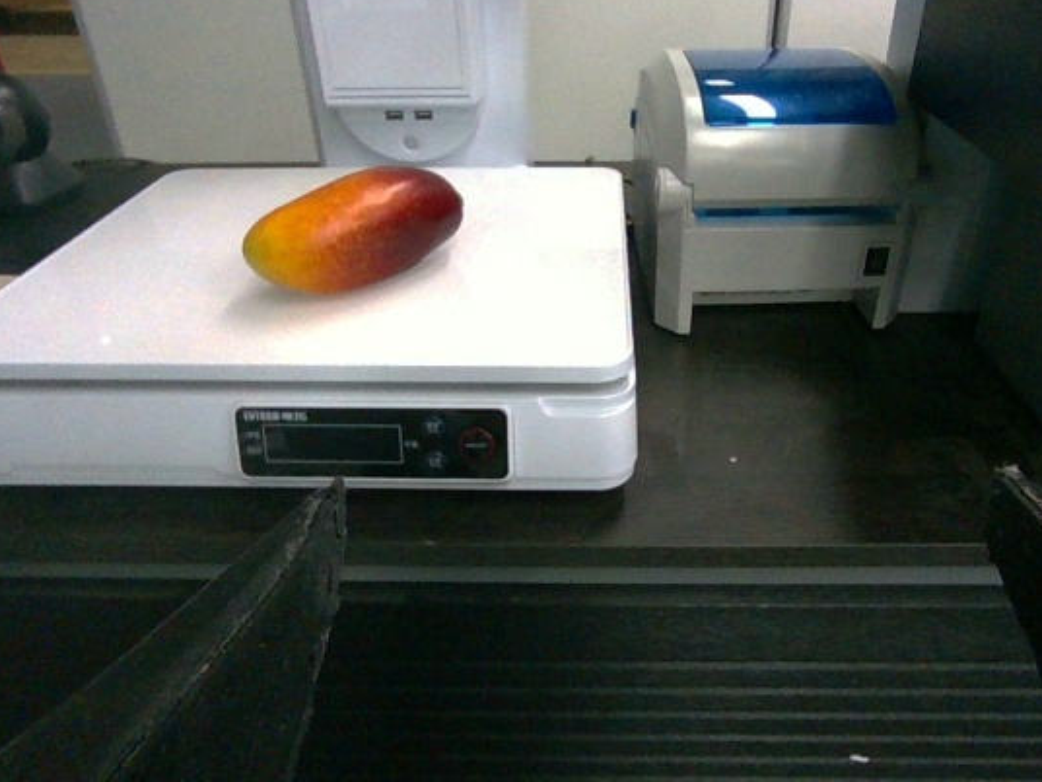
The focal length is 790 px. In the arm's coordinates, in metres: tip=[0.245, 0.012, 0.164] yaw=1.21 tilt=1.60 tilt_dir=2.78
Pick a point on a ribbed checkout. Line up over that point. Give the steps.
Ribbed checkout: pixel (667, 666)
Going straight down, the gripper lands: below the picture
Error right in the picture ≈ 0.032 m
Error up in the picture ≈ 0.206 m
Picture right, in the arm's axes = (cos(yaw), sin(yaw)) = (cos(1.21), sin(1.21)) = (0.353, 0.936)
Picture up, in the arm's axes = (-sin(yaw), cos(yaw)) = (-0.936, 0.353)
Move = error right · picture right + error up · picture up = 0.032 · (0.353, 0.936) + 0.206 · (-0.936, 0.353) = (-0.182, 0.103) m
Target = tip + move = (0.245, 0.012) + (-0.182, 0.103) = (0.063, 0.115) m
Distance to move = √((-0.182)² + 0.103²) = 0.209 m
Lined up to begin with (within 0.02 m)? 0.209 ≥ 0.02, so no
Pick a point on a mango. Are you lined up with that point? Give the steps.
Mango: pixel (352, 226)
Going straight down, the gripper lands: below the picture
Error right in the picture ≈ -0.132 m
Error up in the picture ≈ 0.300 m
Picture right, in the arm's axes = (cos(yaw), sin(yaw)) = (cos(1.21), sin(1.21)) = (0.353, 0.936)
Picture up, in the arm's axes = (-sin(yaw), cos(yaw)) = (-0.936, 0.353)
Move = error right · picture right + error up · picture up = -0.132 · (0.353, 0.936) + 0.300 · (-0.936, 0.353) = (-0.327, -0.018) m
Target = tip + move = (0.245, 0.012) + (-0.327, -0.018) = (-0.082, -0.006) m
Distance to move = √((-0.327)² + (-0.018)²) = 0.327 m
Lined up (within 0.02 m)? 0.327 ≥ 0.02, so no
